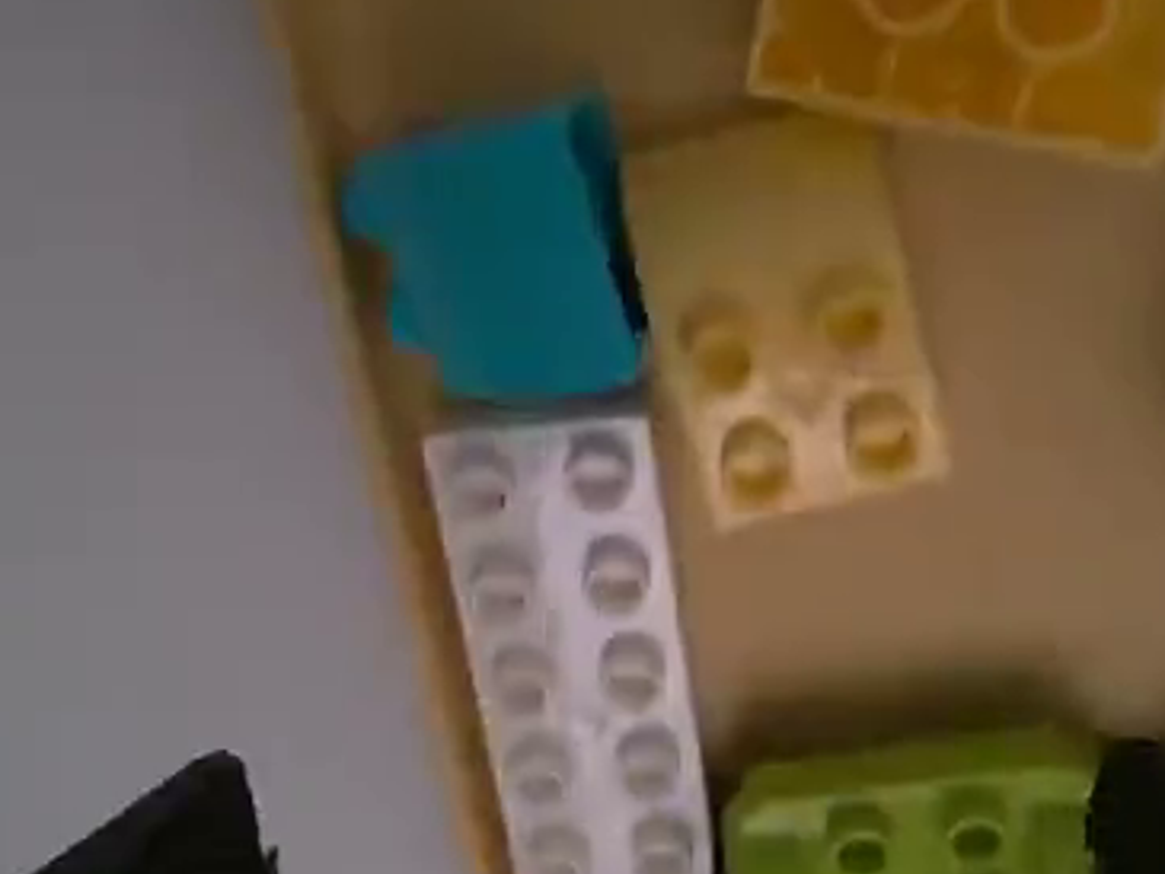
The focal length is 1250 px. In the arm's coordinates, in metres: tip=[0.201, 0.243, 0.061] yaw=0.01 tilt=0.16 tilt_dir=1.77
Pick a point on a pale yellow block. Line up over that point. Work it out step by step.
Pale yellow block: pixel (783, 317)
Where the gripper would land: (696, 475)
Gap right in the image ≈ 0.010 m
Gap up in the image ≈ 0.021 m
Image right, in the arm's axes = (cos(yaw), sin(yaw)) = (cos(0.01), sin(0.01)) = (1.000, 0.010)
Image up, in the arm's axes = (-sin(yaw), cos(yaw)) = (-0.010, 1.000)
Move = gap right * image right + gap up * image up = 0.010 * (1.000, 0.010) + 0.021 * (-0.010, 1.000) = (0.010, 0.021) m
Goal = tip + move = (0.201, 0.243) + (0.010, 0.021) = (0.211, 0.264) m
Length of the move = sqrt(0.010^2 + 0.021^2) = 0.023 m
Lined up before moving (within 0.02 m)? 0.023 >= 0.02, so no
